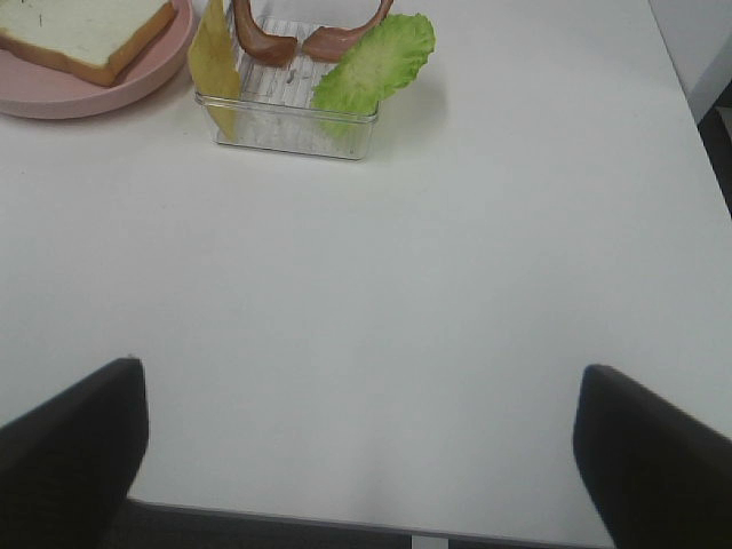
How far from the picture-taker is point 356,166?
443 millimetres

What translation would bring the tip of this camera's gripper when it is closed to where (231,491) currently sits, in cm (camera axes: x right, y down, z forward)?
(-7.1, 9.4, 18.2)

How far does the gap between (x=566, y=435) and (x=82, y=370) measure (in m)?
0.28

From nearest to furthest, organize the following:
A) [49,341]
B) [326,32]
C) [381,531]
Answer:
[381,531]
[49,341]
[326,32]

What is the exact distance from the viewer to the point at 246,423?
0.32 m

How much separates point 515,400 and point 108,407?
285mm

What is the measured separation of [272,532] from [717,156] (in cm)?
49.1

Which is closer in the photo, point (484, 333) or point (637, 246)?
point (484, 333)

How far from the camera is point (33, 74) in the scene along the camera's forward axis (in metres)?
0.46

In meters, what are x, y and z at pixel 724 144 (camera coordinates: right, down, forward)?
(0.330, -0.100, 0.532)

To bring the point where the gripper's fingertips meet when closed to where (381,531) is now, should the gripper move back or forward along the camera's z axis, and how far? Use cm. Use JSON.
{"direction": "forward", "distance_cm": 17.8}

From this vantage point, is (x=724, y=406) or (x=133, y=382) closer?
(x=133, y=382)

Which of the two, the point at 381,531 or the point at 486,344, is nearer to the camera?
the point at 381,531

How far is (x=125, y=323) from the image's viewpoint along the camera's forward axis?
351mm

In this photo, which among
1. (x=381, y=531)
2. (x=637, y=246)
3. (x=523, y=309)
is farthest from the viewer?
(x=637, y=246)

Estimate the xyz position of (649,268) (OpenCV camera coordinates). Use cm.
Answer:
(20.1, 1.1, 41.0)

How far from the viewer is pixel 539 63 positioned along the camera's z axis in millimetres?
537

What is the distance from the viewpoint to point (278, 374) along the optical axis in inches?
13.41

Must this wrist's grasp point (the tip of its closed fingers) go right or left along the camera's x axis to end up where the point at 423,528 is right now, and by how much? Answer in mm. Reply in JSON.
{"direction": "right", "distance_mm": 30}

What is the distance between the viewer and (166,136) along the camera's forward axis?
1.455ft

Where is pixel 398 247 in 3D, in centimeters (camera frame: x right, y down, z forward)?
(2.3, -0.4, 40.1)

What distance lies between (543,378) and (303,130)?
0.24 metres

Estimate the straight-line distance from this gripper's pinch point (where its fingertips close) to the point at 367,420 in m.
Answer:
0.22

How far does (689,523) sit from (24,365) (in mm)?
347

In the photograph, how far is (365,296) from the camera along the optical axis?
0.38 metres

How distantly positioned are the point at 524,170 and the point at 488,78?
0.372ft

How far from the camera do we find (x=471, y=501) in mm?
309
